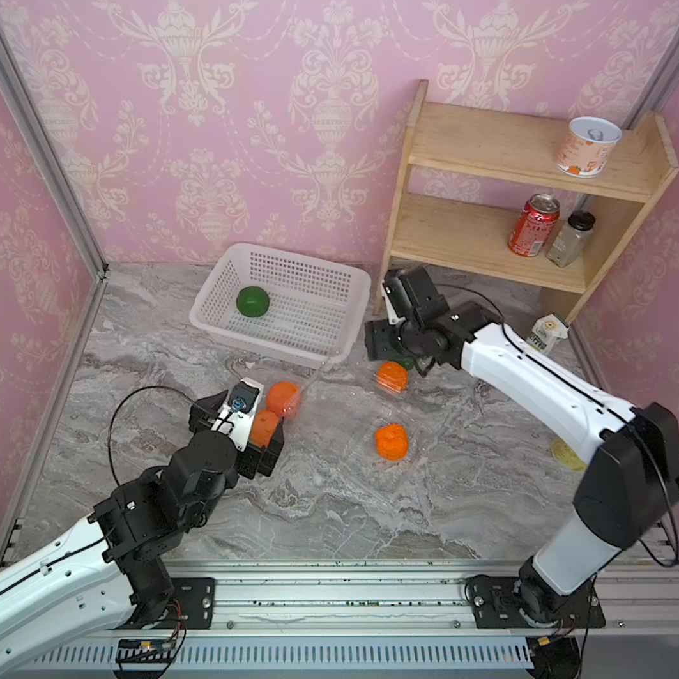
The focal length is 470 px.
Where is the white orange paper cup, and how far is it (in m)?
(586, 151), 0.724 m
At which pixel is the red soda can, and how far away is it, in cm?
(531, 228), 88.5 cm
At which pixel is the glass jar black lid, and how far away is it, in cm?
(567, 251), 89.8 cm
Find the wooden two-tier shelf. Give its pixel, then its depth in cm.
(520, 152), 80.2 cm
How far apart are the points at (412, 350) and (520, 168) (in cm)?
35.5
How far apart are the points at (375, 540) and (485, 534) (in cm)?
19.4
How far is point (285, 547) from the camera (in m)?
0.81
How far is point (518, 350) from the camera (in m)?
0.55
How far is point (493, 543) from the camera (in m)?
0.81
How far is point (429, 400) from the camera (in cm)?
98.8
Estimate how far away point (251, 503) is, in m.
0.86
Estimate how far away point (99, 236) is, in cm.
119.7
